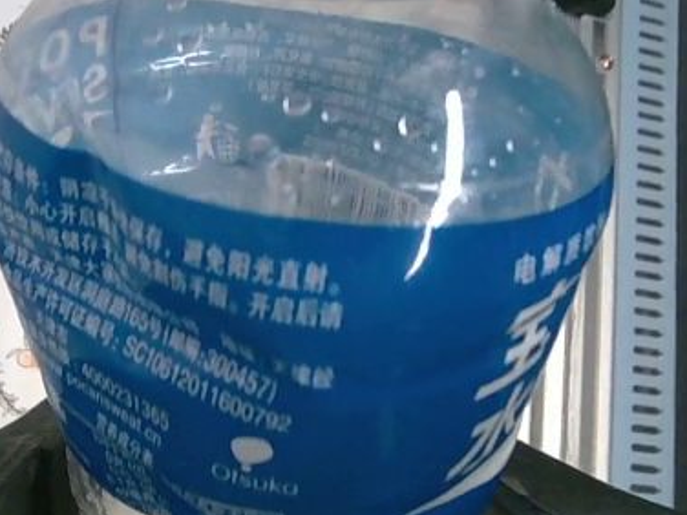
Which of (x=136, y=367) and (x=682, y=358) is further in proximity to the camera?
(x=682, y=358)

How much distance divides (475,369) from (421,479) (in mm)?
13

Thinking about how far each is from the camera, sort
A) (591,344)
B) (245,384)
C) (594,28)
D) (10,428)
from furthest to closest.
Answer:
(594,28), (591,344), (10,428), (245,384)

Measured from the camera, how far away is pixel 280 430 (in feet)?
0.201

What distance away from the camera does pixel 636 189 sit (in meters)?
0.451

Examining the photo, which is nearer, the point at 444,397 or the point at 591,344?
the point at 444,397

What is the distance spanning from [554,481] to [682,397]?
38.6 centimetres

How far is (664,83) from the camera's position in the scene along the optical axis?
0.473 m

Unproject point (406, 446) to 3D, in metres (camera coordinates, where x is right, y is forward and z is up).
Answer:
(0.005, 0.064, -0.017)

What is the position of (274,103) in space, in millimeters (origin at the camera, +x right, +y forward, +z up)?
(-6, 62, 13)

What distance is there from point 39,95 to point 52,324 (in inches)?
0.88

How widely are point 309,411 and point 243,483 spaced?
0.011 meters

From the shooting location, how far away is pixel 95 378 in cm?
6.8

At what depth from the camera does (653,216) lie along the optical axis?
1.477 ft

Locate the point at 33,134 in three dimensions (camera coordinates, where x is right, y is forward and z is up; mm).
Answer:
(-29, 64, 12)

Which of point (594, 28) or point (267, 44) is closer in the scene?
point (267, 44)

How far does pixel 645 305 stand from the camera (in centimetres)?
43.6

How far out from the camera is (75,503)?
0.101 meters

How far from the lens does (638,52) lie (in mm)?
471

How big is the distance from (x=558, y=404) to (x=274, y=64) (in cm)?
37.7

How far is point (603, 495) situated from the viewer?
0.084 m

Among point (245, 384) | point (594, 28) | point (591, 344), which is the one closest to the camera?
point (245, 384)

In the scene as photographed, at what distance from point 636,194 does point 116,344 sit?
1.421ft
